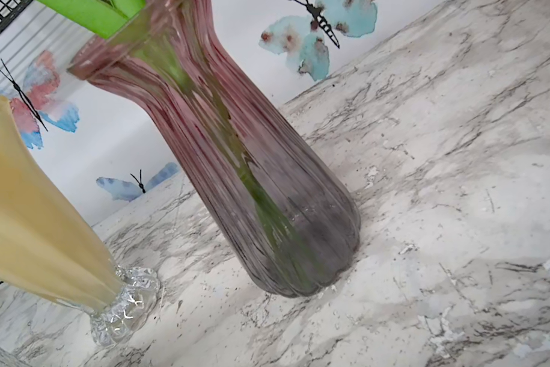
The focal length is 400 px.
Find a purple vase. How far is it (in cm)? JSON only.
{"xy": [284, 212], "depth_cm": 26.9}
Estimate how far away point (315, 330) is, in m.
0.289
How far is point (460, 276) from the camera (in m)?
0.253
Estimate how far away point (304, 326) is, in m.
0.297
